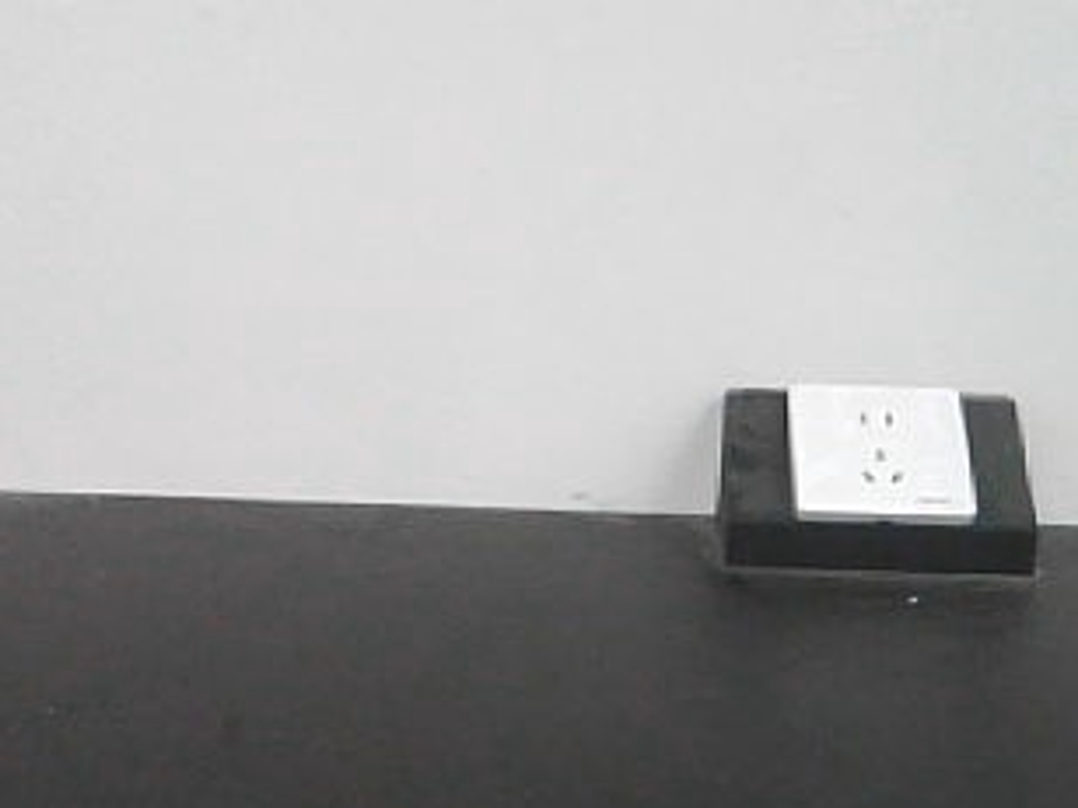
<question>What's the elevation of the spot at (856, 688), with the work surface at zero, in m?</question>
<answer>0.000 m</answer>
